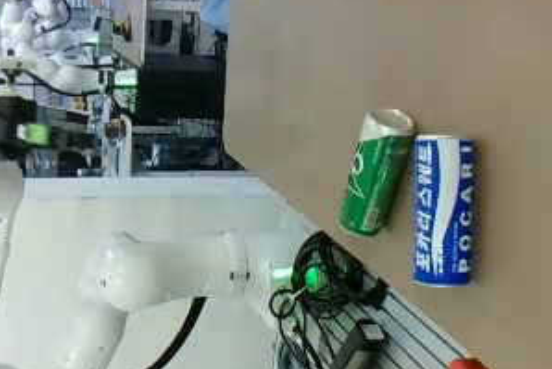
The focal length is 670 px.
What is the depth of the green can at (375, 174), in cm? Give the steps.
Physical size: about 13.9 cm
Opposite edges: (358, 233), (394, 110)
Apparent size = sqrt((394 - 358)^2 + (233 - 110)^2) = 128 px
Distance = focal length * physical size / apparent size = 670 * 13.9 / 128 = 72.8 cm
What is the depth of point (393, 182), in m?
0.690
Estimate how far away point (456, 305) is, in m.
0.612
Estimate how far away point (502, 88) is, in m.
0.536
